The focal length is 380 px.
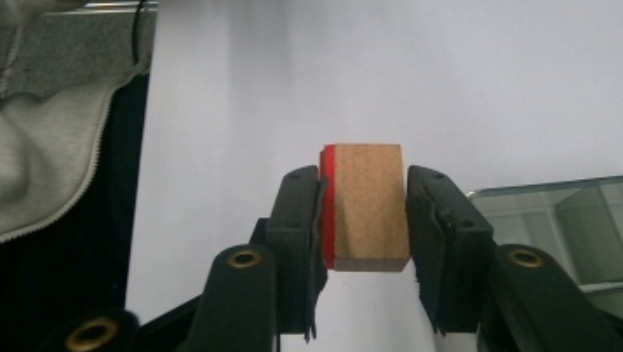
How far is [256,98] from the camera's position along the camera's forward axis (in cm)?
24.6

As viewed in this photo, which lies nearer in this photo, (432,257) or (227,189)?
(432,257)

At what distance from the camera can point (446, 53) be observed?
0.259 metres

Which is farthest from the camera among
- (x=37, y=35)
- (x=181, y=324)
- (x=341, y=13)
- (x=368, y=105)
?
(x=37, y=35)

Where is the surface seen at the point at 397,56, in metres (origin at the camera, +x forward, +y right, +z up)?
(0.258, 0.060, 0.083)

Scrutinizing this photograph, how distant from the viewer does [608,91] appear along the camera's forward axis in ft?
0.805

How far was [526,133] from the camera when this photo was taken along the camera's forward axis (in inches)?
9.20

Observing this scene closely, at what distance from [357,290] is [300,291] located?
0.446 feet

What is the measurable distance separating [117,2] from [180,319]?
1369 millimetres

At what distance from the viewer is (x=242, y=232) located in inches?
8.33

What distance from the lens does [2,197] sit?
0.782 ft

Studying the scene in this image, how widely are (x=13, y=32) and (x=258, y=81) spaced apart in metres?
1.274

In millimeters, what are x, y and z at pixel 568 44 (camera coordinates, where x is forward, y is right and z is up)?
(262, 186, 95)

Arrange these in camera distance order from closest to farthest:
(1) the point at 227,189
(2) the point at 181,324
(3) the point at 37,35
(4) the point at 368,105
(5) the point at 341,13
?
(2) the point at 181,324, (1) the point at 227,189, (4) the point at 368,105, (5) the point at 341,13, (3) the point at 37,35

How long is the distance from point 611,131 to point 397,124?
0.140 meters

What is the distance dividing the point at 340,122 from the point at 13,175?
21.2 centimetres

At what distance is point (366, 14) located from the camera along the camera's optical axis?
27.3 cm

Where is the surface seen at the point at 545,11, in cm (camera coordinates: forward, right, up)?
(27.4, 17.7, 12.5)

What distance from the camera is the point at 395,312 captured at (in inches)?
7.62

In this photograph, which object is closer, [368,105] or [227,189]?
[227,189]

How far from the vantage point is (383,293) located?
197 millimetres

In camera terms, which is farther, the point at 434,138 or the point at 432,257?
the point at 434,138

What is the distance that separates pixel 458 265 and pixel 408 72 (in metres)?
0.209
